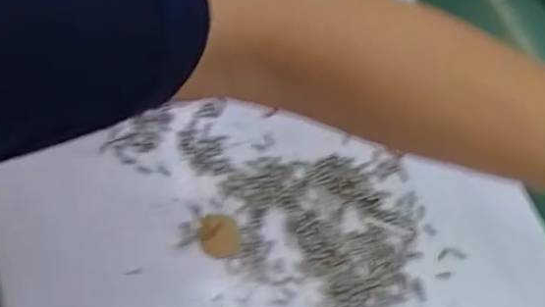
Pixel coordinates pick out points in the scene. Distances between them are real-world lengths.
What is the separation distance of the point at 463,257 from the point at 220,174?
0.169m

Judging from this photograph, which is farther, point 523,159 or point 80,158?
point 80,158

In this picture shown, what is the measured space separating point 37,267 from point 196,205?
4.11 inches

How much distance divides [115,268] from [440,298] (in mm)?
206

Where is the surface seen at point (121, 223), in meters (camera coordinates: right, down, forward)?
(-0.098, 0.045, 0.368)

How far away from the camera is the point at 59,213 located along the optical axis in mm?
368

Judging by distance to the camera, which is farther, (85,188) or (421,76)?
(85,188)

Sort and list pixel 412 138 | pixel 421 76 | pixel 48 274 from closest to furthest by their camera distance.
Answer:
pixel 421 76, pixel 412 138, pixel 48 274

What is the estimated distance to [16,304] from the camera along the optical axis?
34.8cm

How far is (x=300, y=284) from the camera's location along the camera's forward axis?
0.352 m

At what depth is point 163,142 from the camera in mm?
389

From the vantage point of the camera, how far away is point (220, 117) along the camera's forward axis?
39.6 centimetres

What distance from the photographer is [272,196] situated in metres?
0.373

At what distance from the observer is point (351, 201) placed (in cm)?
37.2

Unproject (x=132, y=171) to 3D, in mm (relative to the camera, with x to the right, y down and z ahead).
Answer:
(-95, 12, 381)

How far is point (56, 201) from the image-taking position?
1.220 ft

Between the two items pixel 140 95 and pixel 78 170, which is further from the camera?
pixel 78 170

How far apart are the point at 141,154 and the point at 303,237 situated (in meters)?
0.125

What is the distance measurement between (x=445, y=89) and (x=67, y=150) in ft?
0.887

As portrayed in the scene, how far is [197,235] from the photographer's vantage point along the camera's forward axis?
14.28 inches

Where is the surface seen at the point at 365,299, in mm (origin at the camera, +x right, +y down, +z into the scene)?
(59, 92, 348)

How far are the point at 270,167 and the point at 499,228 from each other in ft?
0.519

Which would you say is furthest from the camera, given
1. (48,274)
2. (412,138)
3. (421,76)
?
(48,274)
